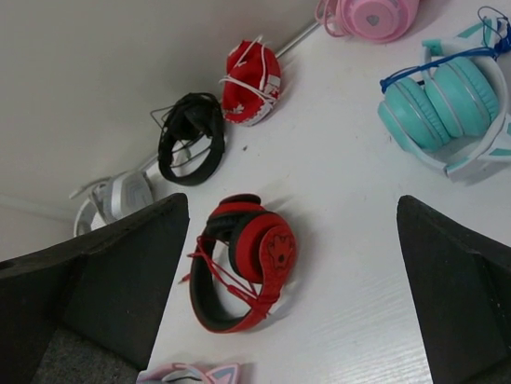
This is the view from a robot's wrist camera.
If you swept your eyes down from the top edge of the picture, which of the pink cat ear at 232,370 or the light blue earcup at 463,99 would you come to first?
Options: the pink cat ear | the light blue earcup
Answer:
the light blue earcup
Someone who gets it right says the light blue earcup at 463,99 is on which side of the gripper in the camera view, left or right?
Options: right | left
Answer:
right
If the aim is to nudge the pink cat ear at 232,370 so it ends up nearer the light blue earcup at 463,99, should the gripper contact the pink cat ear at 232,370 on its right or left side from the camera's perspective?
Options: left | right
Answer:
left
